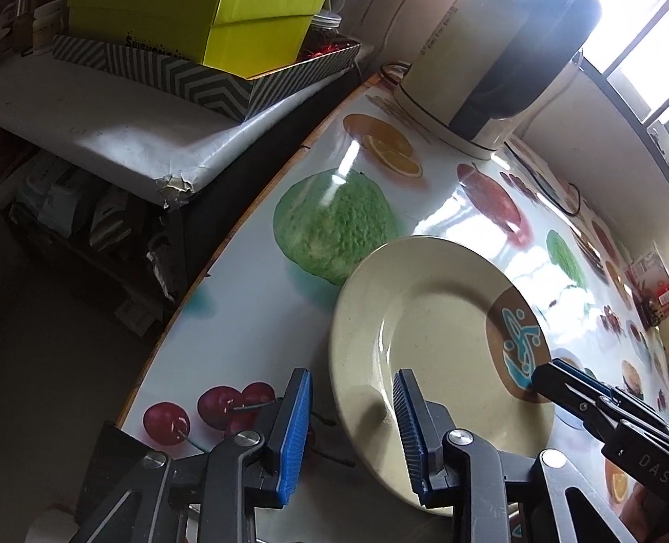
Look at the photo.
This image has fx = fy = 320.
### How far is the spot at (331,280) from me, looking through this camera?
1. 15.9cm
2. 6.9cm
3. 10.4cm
1

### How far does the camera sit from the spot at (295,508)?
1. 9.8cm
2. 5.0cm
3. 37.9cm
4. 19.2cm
1

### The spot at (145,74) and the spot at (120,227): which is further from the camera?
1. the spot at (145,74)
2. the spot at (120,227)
2

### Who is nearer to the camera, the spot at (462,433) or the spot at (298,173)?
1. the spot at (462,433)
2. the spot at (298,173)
1

